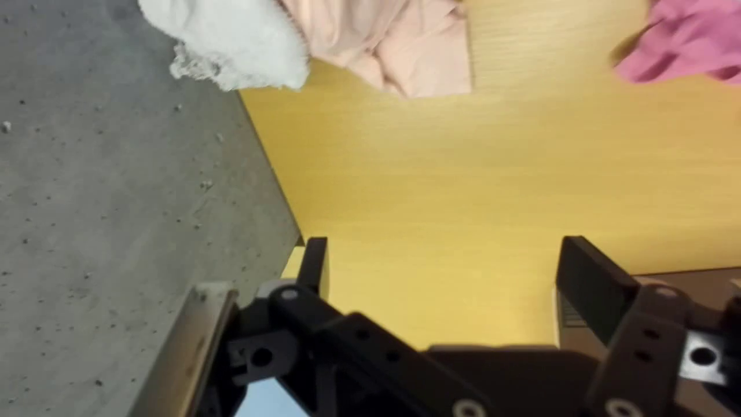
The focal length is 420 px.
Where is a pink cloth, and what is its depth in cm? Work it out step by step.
Location: (397, 41)
Endpoints: (310, 48), (468, 48)
Span in pixels = 468 - 310 = 158 px
True span ~ 17.0 cm
Distance from the camera = focal length * true span / span in pixels = 420 * 17.0 / 158 = 45.2 cm
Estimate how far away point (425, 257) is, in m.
0.740
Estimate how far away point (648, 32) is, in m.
0.401
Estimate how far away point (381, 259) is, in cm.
77.4
